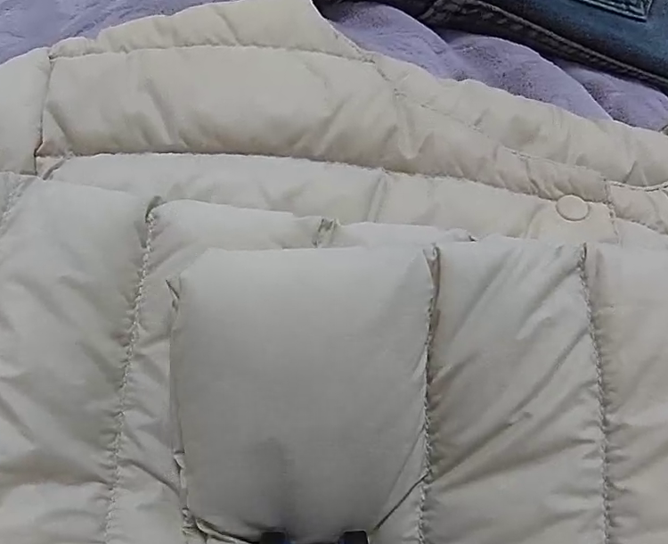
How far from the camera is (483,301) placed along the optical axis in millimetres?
117

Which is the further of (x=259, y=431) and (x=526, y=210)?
(x=526, y=210)

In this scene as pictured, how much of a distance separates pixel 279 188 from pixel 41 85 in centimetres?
8.9

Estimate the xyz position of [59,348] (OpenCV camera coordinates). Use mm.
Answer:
(-59, 14, 108)

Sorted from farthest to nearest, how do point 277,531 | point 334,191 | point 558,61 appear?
1. point 558,61
2. point 334,191
3. point 277,531

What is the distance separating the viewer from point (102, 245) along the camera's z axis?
0.119 metres

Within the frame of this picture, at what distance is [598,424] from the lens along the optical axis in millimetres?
107

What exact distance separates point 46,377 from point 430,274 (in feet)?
0.282

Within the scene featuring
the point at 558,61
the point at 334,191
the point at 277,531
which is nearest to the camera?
the point at 277,531

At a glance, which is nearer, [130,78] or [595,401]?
[595,401]

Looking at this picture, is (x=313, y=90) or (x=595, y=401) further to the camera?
(x=313, y=90)

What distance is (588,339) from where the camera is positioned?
0.374 feet

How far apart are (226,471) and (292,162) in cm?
8.7

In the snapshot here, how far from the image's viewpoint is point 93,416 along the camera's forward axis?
0.104 metres

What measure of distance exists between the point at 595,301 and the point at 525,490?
0.047 m

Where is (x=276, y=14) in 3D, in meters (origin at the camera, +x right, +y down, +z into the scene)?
(-0.019, -0.092, 0.179)

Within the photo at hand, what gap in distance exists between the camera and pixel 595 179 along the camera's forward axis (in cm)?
17.6

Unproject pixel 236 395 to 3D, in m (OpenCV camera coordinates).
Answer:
(-0.019, 0.023, 0.102)

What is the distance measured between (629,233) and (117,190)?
156mm

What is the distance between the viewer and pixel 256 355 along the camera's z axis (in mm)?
104

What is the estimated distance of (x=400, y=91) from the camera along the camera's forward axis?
0.172m

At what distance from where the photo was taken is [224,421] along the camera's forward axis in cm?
10.1
